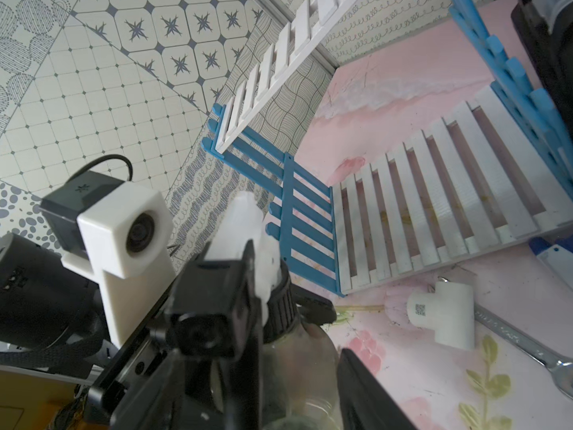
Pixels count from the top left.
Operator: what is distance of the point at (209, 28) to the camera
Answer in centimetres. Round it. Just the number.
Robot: 66
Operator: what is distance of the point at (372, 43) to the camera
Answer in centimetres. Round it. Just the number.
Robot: 71
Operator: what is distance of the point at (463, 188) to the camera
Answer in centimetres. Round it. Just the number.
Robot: 37
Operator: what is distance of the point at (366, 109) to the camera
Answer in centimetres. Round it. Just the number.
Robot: 62
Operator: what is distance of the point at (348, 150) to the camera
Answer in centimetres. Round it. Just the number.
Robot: 61
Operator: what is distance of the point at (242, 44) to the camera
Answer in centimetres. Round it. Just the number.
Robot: 71
